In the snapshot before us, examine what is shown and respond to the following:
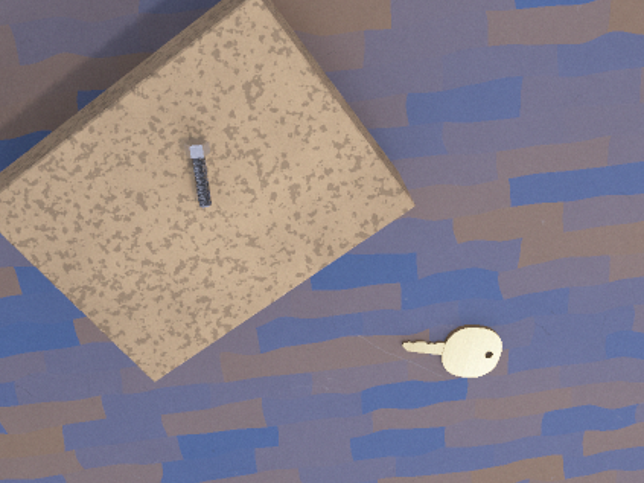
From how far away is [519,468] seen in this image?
1.408ft

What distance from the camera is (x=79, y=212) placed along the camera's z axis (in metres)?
0.300

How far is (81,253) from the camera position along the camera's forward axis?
1.010ft

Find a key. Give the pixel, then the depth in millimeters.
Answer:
[463, 349], 387 millimeters

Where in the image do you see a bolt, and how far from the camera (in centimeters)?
[200, 168], 29.1 centimeters

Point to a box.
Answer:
(142, 198)

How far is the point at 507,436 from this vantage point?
0.418 m

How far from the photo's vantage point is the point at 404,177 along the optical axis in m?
0.347

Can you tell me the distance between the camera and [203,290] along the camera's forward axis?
1.052 feet
